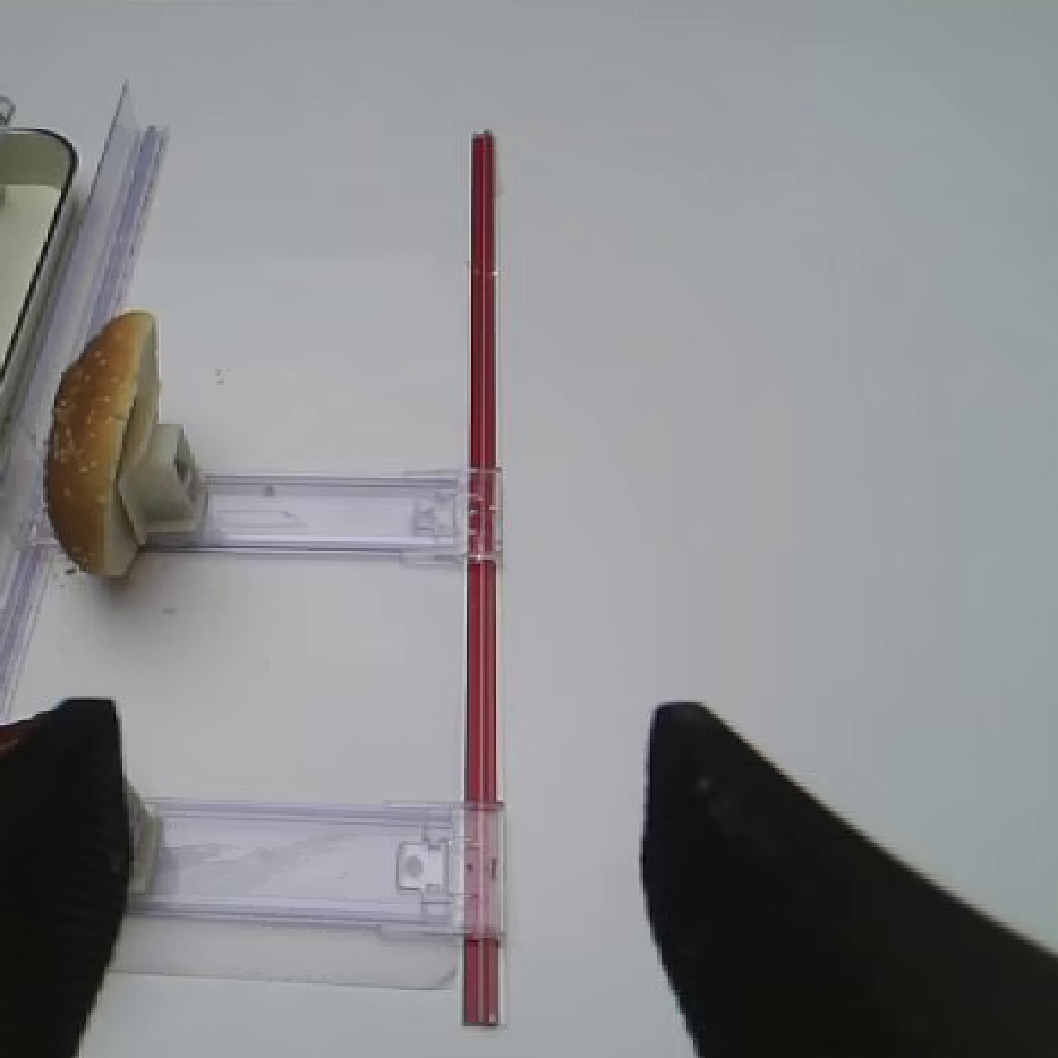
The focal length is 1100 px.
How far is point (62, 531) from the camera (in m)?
0.352
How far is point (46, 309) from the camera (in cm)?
47.1
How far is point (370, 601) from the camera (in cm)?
38.8
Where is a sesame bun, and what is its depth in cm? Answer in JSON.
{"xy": [96, 417], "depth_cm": 34.1}
